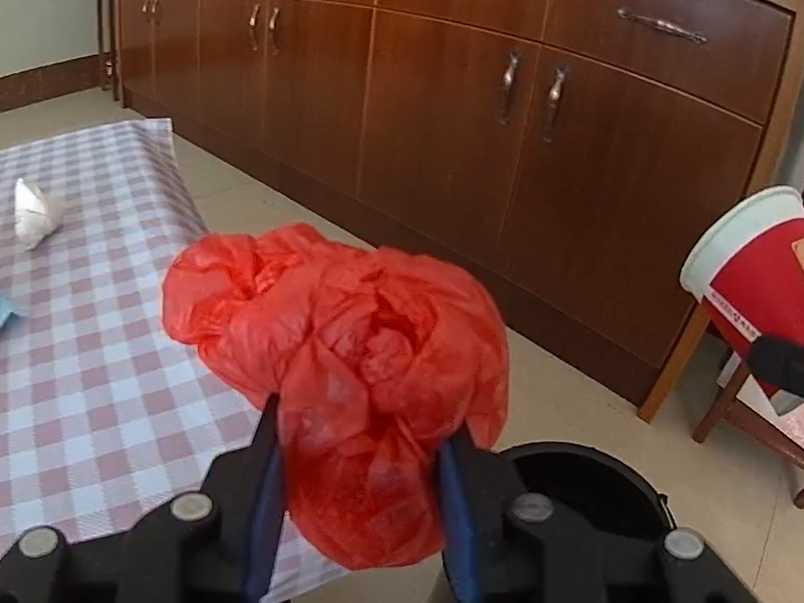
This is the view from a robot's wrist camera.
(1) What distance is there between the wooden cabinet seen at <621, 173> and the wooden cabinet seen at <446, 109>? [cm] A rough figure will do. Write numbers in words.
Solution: Thirty-five centimetres.
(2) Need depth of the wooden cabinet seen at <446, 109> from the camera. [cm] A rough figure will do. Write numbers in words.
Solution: Ninety-two centimetres.
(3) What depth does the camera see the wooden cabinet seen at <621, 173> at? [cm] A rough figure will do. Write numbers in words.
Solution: Seventy-three centimetres.
